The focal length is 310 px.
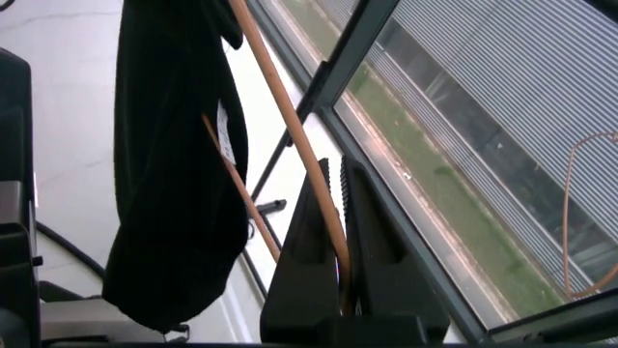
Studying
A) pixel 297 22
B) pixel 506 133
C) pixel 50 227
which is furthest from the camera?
pixel 297 22

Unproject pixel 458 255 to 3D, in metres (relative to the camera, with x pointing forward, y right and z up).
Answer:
(1.439, 0.685, -0.373)

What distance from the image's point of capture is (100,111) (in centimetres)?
134.9

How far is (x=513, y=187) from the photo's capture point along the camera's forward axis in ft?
4.050

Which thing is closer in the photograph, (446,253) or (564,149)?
(564,149)

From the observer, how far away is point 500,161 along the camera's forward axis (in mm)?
1258

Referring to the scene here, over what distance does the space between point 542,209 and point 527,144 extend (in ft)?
0.819

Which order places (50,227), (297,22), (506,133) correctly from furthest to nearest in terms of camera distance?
(297,22) → (506,133) → (50,227)

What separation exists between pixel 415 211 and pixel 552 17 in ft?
3.086

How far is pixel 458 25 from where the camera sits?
4.353ft

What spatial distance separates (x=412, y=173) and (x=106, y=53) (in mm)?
1669

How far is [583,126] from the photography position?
1.053m

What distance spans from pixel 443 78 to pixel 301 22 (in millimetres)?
1085

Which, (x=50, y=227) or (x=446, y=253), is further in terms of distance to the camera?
(x=446, y=253)

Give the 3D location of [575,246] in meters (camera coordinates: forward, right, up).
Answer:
(1.105, 0.948, -0.254)

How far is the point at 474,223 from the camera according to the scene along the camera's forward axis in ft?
4.488

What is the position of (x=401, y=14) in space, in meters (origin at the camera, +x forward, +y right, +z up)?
(1.525, 0.448, 0.782)

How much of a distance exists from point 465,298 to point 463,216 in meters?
0.383

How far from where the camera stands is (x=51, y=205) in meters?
1.034

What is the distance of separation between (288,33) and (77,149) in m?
1.499

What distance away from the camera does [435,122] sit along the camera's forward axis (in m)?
1.448

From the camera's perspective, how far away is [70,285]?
0.919 m
